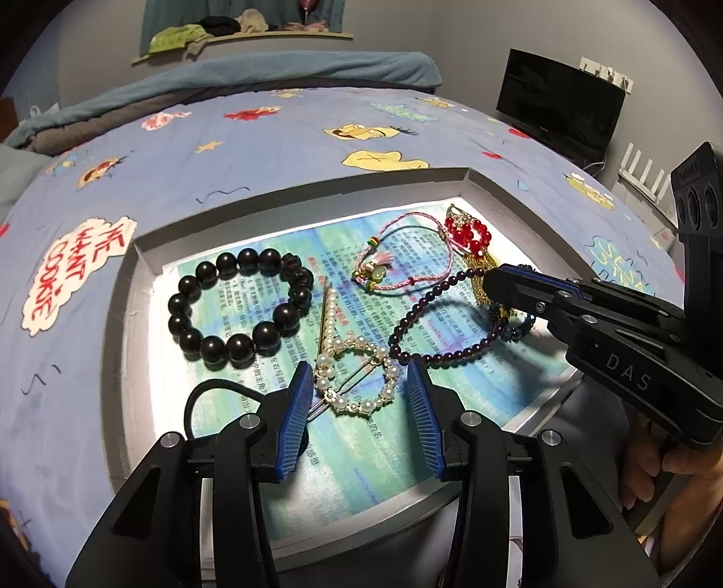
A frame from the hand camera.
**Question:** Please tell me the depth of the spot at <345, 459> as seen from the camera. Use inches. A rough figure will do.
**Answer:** 4 inches.

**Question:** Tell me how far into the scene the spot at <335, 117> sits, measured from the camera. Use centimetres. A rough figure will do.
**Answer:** 45 centimetres.

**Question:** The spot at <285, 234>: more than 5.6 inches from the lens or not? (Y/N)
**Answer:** Y.

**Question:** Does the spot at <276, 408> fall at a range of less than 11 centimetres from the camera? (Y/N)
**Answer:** Y.

